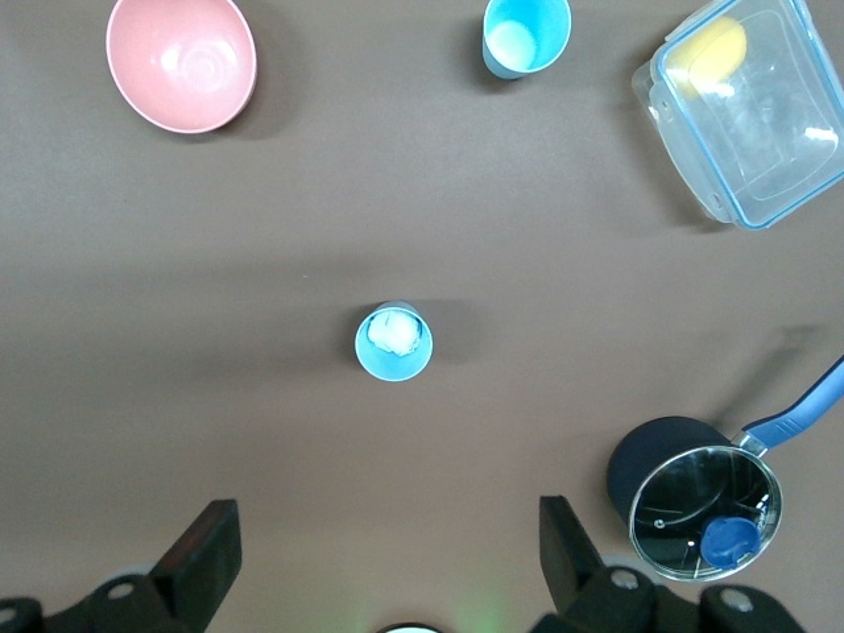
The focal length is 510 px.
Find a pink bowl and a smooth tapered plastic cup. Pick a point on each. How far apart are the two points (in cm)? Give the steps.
Pink bowl: pixel (182, 60), depth ~ 50.3 cm
Smooth tapered plastic cup: pixel (391, 365), depth ~ 55.4 cm
Gap across the image ~ 37.0 cm
Depth gap = 55.4 - 50.3 = 5.1 cm
Total distance = sqrt(gap across the image**2 + depth gap**2) = sqrt(37.0**2 + 5.1**2) = 37.3 cm
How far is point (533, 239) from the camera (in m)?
0.566
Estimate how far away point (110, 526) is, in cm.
64.5
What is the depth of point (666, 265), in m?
0.576
